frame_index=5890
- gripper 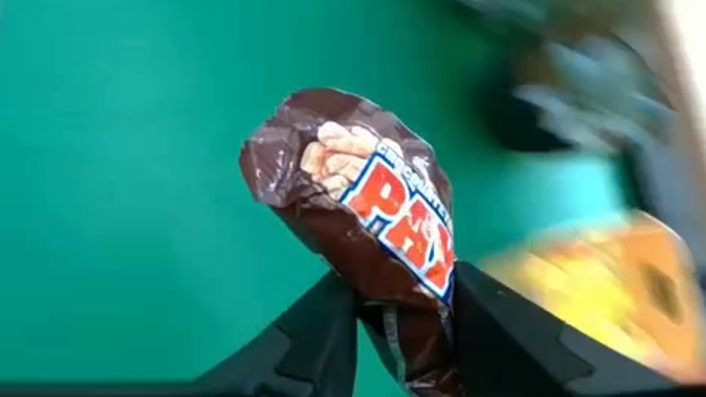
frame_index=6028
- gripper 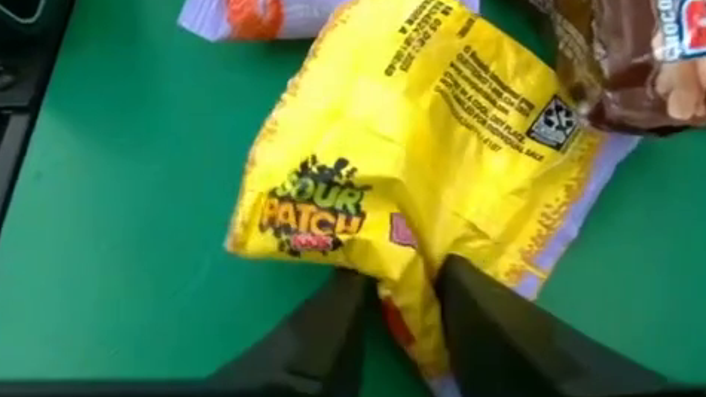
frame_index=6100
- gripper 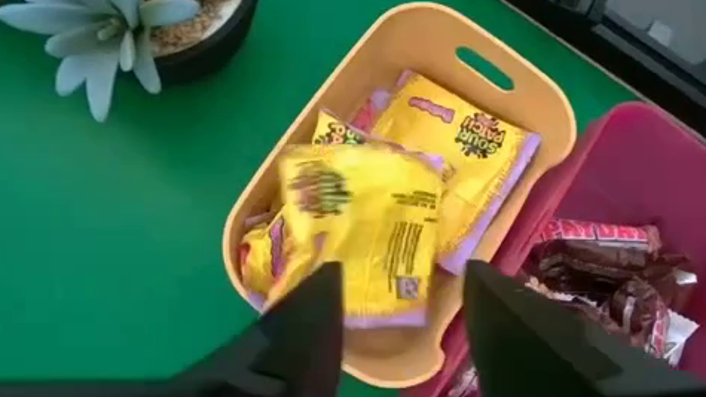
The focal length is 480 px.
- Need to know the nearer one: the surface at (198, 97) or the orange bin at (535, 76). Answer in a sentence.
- The orange bin at (535, 76) is closer.
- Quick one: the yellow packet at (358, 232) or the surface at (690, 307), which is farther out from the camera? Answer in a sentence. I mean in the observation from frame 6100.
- The surface at (690, 307) is more distant.
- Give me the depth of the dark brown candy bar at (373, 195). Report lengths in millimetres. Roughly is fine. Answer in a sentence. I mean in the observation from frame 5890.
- It's about 83 mm away.
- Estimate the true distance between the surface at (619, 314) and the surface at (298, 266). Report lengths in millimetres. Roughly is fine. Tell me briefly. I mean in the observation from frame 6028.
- Somewhere around 68 mm.
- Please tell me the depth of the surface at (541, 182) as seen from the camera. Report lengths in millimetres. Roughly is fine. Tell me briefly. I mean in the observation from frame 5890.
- Somewhere near 363 mm.
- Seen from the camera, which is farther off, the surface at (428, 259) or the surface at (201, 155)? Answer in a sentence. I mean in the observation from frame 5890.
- The surface at (201, 155) is farther.
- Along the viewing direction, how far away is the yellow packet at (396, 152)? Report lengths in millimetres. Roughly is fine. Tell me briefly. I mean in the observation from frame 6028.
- Somewhere near 89 mm.
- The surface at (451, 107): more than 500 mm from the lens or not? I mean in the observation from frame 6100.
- no
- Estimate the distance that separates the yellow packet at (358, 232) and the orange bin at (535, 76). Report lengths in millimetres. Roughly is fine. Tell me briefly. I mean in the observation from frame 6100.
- Close to 110 mm.
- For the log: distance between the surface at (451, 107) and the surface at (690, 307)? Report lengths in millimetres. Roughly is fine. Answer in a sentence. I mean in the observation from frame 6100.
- They're about 176 mm apart.
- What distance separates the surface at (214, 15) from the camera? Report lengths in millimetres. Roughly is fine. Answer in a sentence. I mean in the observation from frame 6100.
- It's 205 mm away.
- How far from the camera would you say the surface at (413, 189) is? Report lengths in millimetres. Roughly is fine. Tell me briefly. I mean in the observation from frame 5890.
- Roughly 90 mm.
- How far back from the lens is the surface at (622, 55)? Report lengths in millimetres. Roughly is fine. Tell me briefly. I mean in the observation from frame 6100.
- Approximately 285 mm.
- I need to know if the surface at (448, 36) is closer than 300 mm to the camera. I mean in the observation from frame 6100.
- yes
